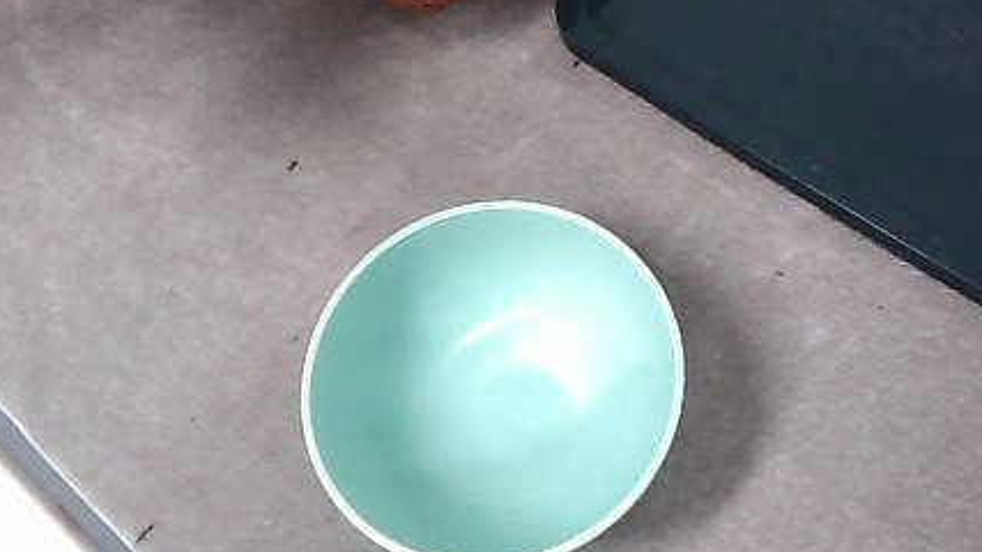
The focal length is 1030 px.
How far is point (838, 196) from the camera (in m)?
0.362
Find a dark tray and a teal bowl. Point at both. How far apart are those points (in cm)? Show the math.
Dark tray: pixel (902, 3), depth ≈ 38.1 cm
Teal bowl: pixel (493, 376), depth ≈ 37.6 cm
Offset across the image ≈ 20.3 cm
Depth offset = 38.1 − 37.6 = 0.5 cm
Distance = √(offset across the image² + depth offset²) = √(20.3² + 0.5²) = 20.3 cm
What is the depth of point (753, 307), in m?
0.363
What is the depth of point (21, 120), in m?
0.472
